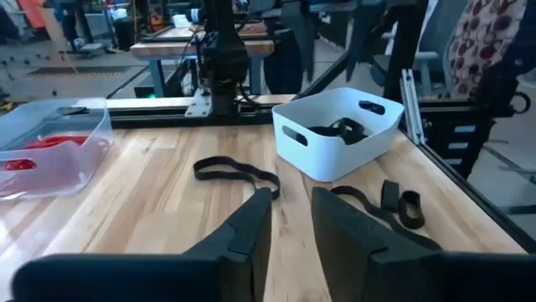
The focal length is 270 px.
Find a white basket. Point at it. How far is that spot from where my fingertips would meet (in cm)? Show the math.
Where the fingertips would meet: pixel (294, 200), depth ≈ 11.0 cm
White basket: pixel (327, 159), depth ≈ 38.1 cm
Ahead = object depth - fingertip depth = 38.1 - 11.0 = 27.1 cm
Right of the fingertips ≈ 7.0 cm
Down from the fingertips ≈ -1.0 cm
Total distance = sqrt(ahead^2 + right^2 + down^2) = sqrt(27.1^2 + 7.0^2 + (-1.0)^2) = 28.0 cm
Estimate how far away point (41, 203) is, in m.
0.370
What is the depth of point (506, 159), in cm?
212.6
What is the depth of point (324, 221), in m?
0.087
